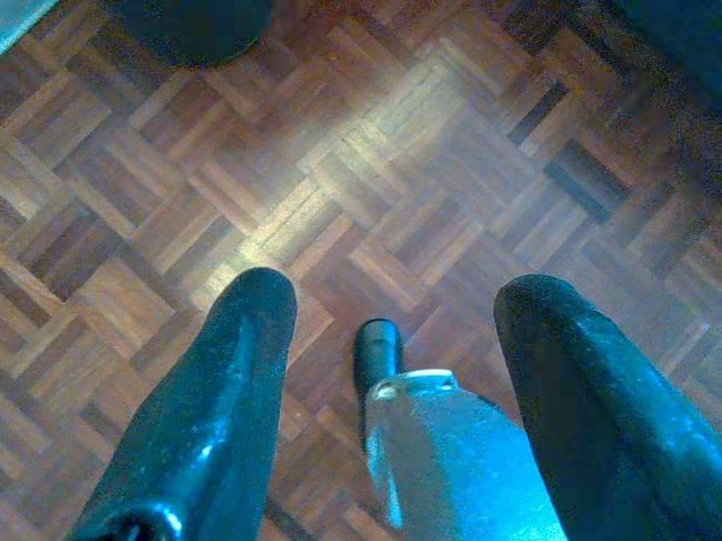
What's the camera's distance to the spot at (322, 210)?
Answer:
67 cm
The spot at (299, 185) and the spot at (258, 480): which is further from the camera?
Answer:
the spot at (299, 185)
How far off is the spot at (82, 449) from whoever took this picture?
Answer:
64 cm
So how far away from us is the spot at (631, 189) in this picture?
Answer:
69 cm
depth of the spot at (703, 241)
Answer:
69 cm
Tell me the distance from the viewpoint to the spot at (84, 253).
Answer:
66 cm
